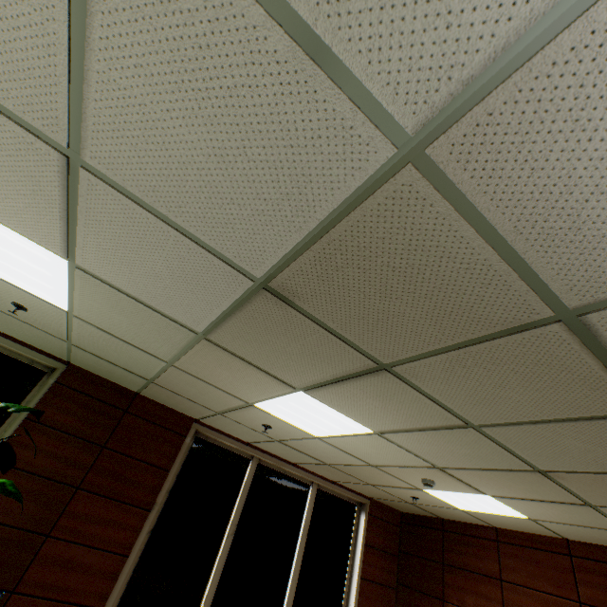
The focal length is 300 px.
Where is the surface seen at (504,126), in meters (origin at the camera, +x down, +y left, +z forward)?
(-0.49, -0.55, 0.84)

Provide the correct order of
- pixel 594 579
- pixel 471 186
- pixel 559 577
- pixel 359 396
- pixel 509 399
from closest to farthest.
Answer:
pixel 471 186 < pixel 509 399 < pixel 359 396 < pixel 594 579 < pixel 559 577

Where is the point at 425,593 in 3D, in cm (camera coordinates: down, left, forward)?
(522, -220, 547)

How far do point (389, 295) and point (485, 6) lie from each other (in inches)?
40.0

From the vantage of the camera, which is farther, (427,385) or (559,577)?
(559,577)

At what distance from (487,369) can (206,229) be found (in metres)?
1.71

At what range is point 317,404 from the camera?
2.91m

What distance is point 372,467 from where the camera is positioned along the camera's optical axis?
4242 mm

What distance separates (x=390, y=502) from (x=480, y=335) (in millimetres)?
6019

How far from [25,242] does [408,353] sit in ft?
8.50

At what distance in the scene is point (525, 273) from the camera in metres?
1.19

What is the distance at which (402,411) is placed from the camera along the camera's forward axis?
2494 millimetres

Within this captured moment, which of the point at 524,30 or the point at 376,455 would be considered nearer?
the point at 524,30

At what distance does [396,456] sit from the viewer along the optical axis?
3.53 metres

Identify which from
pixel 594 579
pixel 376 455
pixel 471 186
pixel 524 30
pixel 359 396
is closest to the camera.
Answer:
pixel 524 30

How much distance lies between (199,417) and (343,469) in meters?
2.44

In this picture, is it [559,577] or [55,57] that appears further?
[559,577]

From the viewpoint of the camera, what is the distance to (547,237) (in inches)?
41.1

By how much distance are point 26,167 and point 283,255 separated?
4.32 ft

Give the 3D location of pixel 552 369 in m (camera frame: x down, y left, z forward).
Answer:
(0.34, -1.29, 1.58)

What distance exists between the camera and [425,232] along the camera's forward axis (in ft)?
3.80

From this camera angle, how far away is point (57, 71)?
1.06 m

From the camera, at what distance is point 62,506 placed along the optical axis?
372cm
